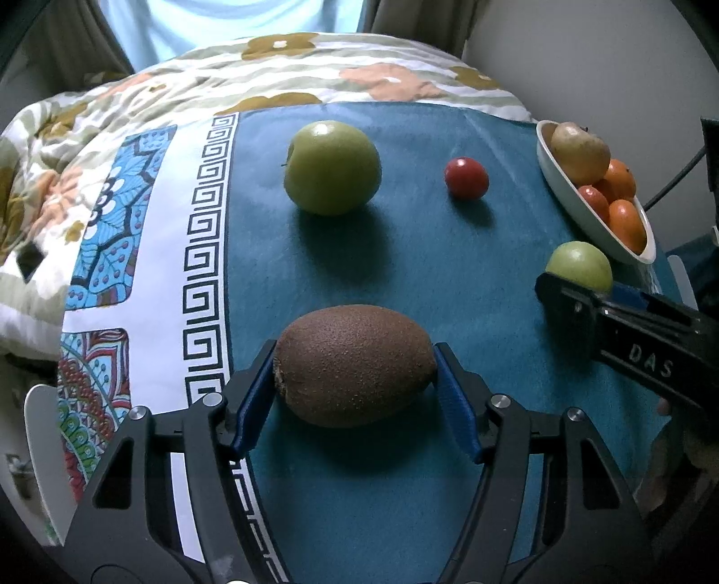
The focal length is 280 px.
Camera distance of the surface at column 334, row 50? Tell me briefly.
Depth: 0.696 m.
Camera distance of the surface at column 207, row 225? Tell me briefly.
Depth: 0.149 m.
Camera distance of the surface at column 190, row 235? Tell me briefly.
Depth: 0.144 m.
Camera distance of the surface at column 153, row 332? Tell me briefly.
Depth: 0.116 m.
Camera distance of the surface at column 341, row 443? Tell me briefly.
Depth: 0.108 m.
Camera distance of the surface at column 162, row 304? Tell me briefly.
Depth: 0.123 m.
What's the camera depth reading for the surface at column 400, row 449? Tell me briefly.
Looks like 0.109 m.
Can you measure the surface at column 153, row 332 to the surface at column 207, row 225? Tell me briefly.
0.072 m or so.
